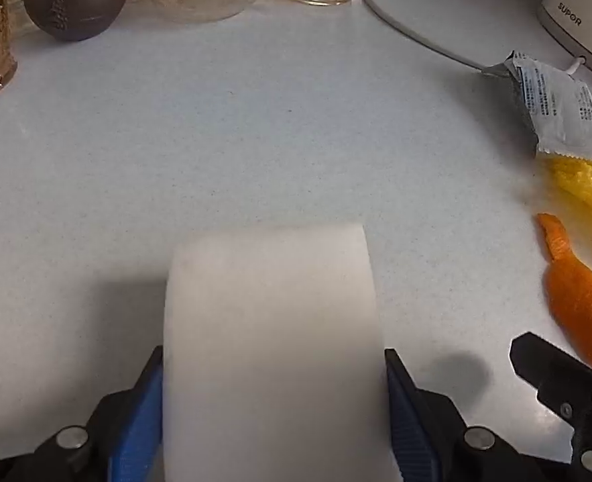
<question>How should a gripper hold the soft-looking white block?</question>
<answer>Gently, without squeezing it hard</answer>
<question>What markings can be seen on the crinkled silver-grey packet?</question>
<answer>It has small blocks of dark printed text.</answer>
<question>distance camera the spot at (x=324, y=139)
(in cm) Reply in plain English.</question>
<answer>About 19.6 cm.</answer>
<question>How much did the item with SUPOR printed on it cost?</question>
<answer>Can't tell from the photo</answer>
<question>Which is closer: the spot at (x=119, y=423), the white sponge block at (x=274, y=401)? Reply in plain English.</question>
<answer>The spot at (x=119, y=423) is closest.</answer>
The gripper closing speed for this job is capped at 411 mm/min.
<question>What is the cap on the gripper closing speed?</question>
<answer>411 mm/min</answer>
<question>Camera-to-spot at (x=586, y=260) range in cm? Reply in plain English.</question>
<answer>I'd say 17.8 cm.</answer>
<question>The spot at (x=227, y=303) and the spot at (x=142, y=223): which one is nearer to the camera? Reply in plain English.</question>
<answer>The spot at (x=227, y=303) is the nearer one.</answer>
